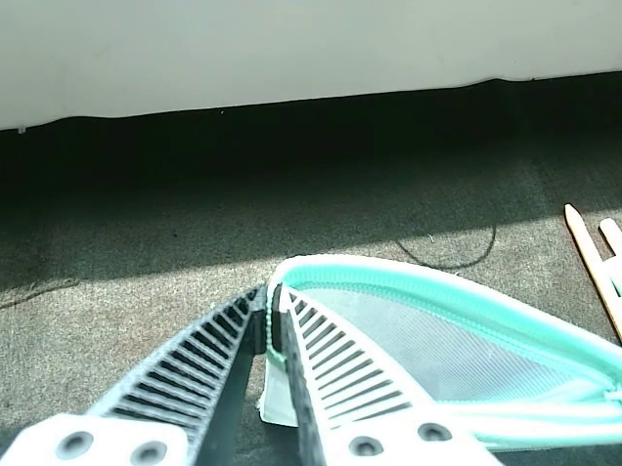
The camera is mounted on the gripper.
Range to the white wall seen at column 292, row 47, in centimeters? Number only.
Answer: 23.4
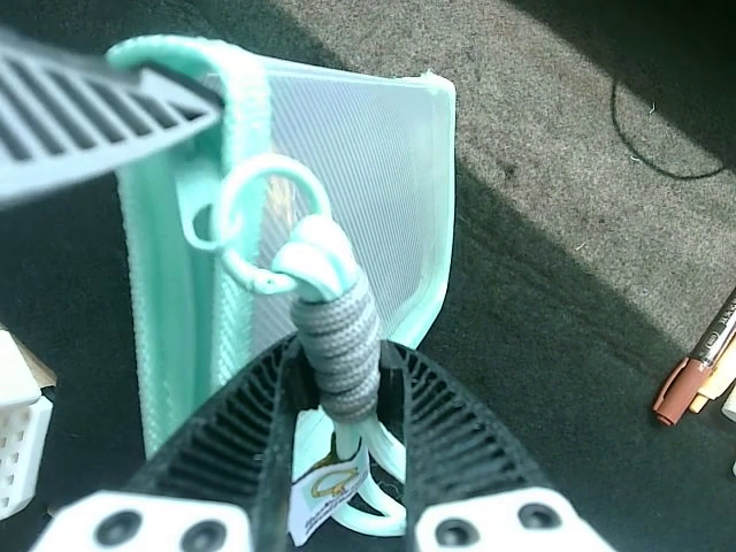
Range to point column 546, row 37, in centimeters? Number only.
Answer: 33.5
